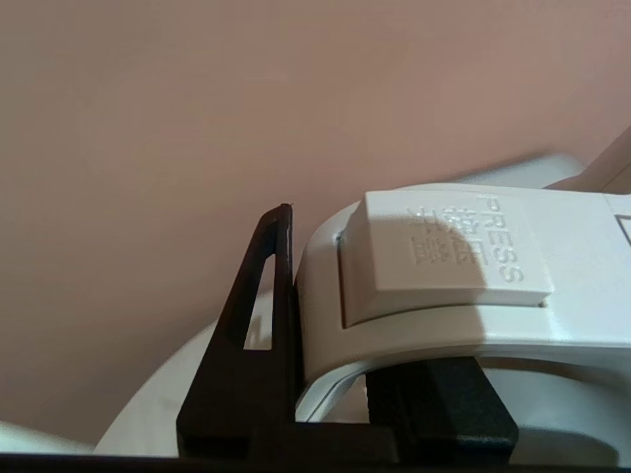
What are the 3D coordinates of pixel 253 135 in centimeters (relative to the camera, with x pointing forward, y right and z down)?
(31.5, -4.6, -7.4)

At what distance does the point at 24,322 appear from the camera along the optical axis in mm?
406

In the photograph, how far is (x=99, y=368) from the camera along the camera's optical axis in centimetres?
50.6

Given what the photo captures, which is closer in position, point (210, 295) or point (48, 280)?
point (48, 280)

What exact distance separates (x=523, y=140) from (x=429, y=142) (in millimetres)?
100

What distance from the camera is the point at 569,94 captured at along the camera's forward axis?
378 millimetres

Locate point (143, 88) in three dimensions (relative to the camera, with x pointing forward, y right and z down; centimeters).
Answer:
(26.4, -10.8, -9.3)

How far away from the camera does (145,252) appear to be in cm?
37.9

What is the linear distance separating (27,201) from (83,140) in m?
0.072

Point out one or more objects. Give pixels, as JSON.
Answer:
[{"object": "white kettle", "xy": [557, 309]}]

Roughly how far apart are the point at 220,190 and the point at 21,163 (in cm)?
14.0

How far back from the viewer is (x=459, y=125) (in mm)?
368

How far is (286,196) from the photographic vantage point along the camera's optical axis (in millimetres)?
375

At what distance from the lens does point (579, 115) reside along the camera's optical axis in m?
0.402

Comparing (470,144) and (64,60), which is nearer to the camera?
(64,60)

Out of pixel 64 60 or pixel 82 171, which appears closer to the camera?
pixel 64 60

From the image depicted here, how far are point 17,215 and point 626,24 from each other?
0.475 m

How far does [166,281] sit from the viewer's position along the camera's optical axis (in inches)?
16.51
